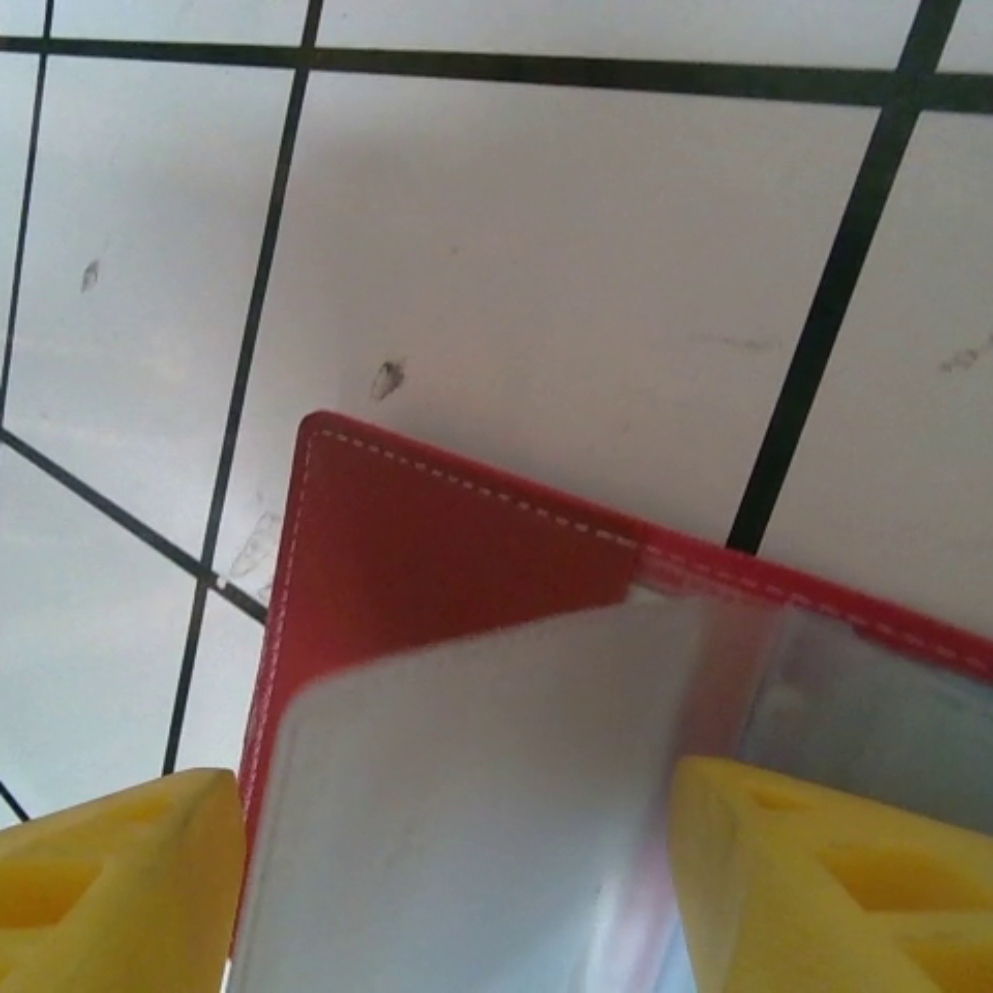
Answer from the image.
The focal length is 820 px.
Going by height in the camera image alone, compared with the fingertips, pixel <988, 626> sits higher.
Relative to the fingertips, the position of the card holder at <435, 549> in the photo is higher.
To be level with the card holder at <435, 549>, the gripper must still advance 0.040 metres.
